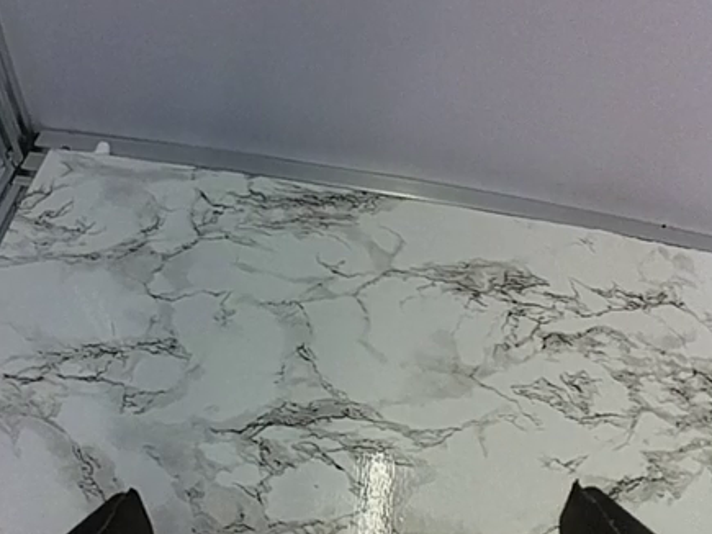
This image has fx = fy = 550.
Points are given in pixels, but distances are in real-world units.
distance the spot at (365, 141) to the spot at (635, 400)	30.2 centimeters
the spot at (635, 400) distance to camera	38.0 centimeters
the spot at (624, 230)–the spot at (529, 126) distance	14.6 centimeters
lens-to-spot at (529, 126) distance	42.4 centimeters
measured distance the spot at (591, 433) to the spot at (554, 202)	21.5 centimeters
